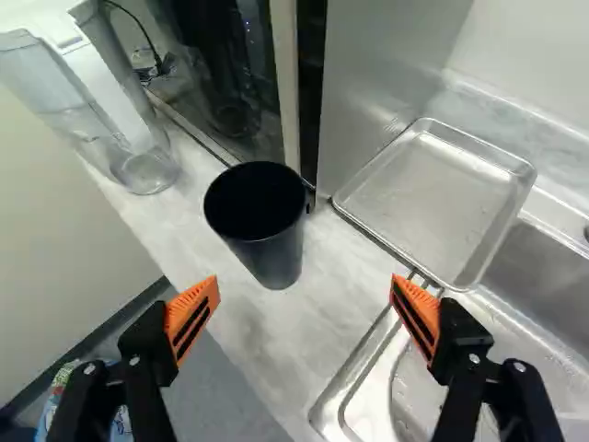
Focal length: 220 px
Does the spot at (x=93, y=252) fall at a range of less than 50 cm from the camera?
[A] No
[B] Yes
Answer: A
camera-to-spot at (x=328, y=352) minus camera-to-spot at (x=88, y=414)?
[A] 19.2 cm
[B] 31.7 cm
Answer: A
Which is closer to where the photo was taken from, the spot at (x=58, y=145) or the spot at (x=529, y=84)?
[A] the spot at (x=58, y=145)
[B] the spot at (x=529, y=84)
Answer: B
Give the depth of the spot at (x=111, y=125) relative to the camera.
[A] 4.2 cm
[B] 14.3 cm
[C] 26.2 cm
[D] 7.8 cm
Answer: C
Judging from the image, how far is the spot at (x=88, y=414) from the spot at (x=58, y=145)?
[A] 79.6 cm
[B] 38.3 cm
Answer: A
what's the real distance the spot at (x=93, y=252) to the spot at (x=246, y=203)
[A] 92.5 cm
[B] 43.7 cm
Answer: A
